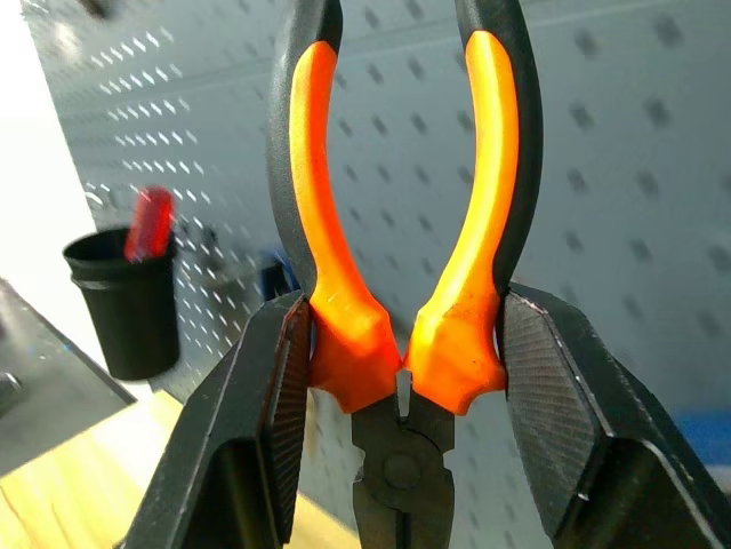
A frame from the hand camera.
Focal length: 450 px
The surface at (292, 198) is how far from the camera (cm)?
Roughly 8.6 cm.

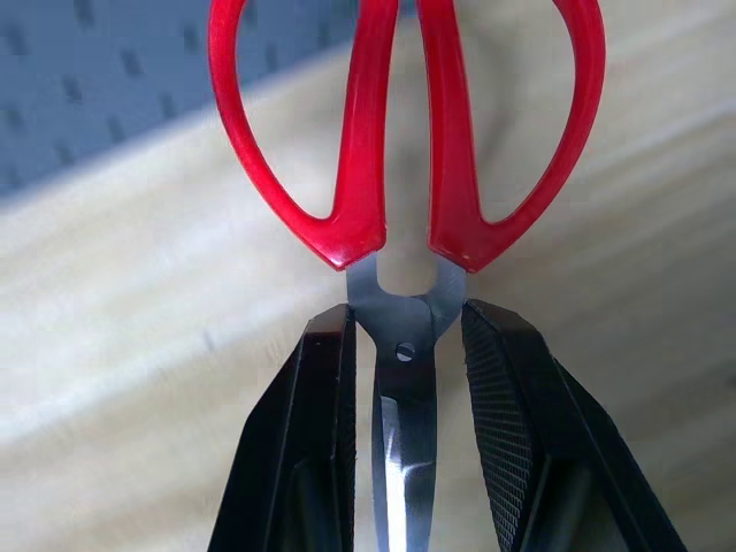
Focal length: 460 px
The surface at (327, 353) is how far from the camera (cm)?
Roughly 7.6 cm.

